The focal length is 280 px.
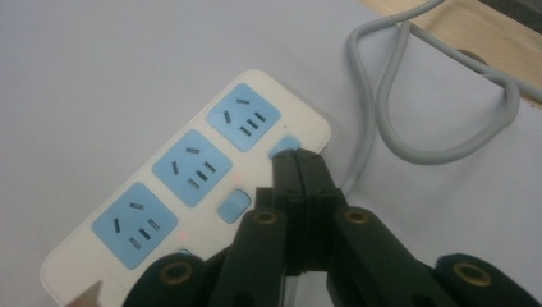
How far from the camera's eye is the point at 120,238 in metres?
0.14

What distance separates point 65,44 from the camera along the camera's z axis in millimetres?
211

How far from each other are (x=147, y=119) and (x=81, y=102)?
0.05 metres

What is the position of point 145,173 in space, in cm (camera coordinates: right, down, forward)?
(-7.0, 1.1, 15.5)

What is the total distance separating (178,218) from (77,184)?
8.4 cm

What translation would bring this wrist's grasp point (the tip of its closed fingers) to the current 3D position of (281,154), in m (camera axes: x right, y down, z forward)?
(-0.004, -0.008, 0.016)

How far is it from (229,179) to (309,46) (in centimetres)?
12.9

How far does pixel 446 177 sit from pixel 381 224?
156 mm

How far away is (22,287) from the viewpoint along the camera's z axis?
16.2 centimetres

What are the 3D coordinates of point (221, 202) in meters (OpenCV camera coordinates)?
(-0.026, 0.026, 0.152)

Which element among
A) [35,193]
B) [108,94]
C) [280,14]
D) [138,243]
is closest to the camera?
[138,243]

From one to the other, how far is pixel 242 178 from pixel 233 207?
0.02 metres

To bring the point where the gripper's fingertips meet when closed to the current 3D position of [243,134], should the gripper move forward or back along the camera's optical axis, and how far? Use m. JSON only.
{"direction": "forward", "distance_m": 0.051}

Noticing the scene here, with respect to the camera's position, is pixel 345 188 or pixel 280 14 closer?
pixel 345 188

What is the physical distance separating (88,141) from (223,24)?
132 mm

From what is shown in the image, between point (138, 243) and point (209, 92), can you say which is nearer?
point (138, 243)

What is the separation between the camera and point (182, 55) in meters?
0.21

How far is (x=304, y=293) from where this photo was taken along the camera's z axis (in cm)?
16.7

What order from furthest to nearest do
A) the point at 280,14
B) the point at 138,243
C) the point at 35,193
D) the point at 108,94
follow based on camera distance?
the point at 280,14, the point at 108,94, the point at 35,193, the point at 138,243

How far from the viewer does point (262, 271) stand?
5.5cm

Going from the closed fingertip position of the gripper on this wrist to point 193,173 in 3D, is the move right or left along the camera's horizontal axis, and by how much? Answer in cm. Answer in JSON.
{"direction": "left", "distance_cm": 5.2}

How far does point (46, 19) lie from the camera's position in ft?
0.71

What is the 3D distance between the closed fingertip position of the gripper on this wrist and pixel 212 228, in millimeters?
62

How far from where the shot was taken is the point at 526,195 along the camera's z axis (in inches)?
7.54

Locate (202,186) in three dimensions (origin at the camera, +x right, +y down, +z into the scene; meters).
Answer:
(-0.037, 0.018, 0.154)

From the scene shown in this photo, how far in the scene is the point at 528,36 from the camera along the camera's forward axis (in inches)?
10.22
